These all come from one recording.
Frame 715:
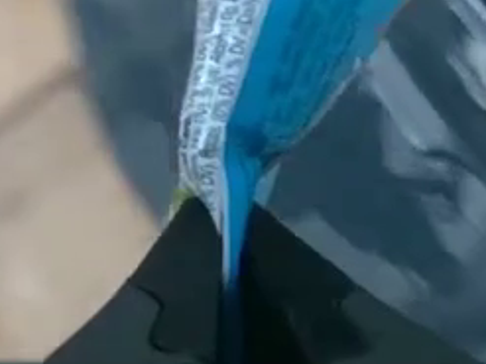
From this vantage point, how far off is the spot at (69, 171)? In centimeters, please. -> 31.8
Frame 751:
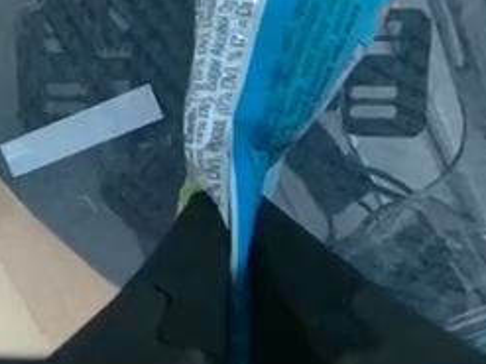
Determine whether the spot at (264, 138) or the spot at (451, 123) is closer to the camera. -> spot at (264, 138)
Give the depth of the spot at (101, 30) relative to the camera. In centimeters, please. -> 15.1
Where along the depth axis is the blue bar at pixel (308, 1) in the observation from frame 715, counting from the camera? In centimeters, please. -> 8.8
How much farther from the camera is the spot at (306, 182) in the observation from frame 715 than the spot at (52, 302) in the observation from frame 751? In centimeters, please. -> 11.8
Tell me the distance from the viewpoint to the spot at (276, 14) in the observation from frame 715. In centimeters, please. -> 8.7
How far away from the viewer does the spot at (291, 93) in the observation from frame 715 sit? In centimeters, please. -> 9.5
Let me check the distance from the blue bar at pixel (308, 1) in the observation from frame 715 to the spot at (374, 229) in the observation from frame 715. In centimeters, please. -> 21.3
